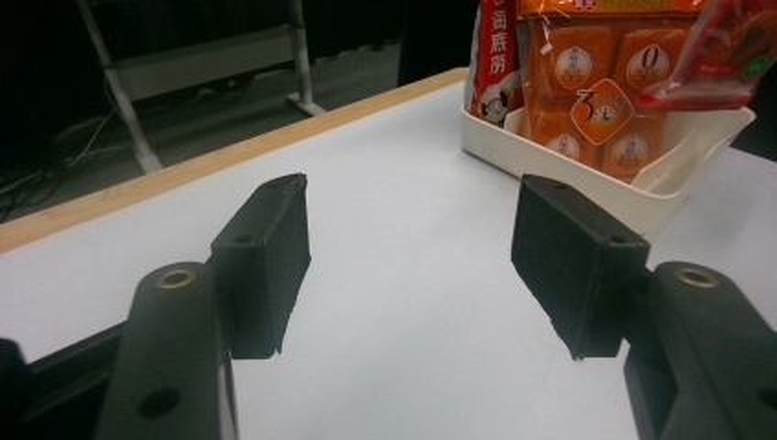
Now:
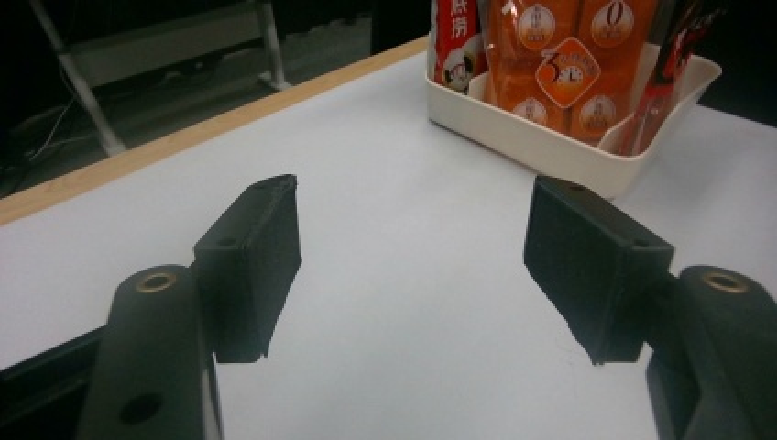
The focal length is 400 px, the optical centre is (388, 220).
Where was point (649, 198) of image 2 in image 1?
[680, 237]
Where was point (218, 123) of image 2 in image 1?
[261, 143]
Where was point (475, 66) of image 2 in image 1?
[511, 102]
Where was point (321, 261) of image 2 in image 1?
[359, 280]
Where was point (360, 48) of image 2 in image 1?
[386, 74]
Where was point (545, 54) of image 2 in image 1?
[580, 93]
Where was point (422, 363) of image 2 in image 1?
[456, 386]
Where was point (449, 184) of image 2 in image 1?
[482, 212]
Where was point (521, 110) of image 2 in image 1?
[555, 145]
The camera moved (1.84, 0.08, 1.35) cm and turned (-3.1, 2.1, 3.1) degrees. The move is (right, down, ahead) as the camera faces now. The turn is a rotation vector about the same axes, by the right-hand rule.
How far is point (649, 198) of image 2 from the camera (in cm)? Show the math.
Match in image 1: (680, 237)
Lens distortion: small
With the camera's turn undone = (680, 237) rotated by (3.1, -2.1, -3.1) degrees = (658, 200)
Shift in x = 658 - 649 = 9 px, too small to triangulate
Depth ≈ 35.4 cm
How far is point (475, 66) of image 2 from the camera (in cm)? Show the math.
Match in image 1: (511, 102)
Lens distortion: small
With the camera's turn undone = (511, 102) rotated by (3.1, -2.1, -3.1) degrees = (490, 73)
Shift in x = 490 - 475 = 15 px
Pixels from centre = 490 - 388 = 102 px
Depth = (focal length * move right - pixels from centre * move ahead) / shift = (400 * 1.84 - 102 * 1.35) / 15 = (736 - 137.7) / 15 = 598.3 / 15 = 39.9 cm
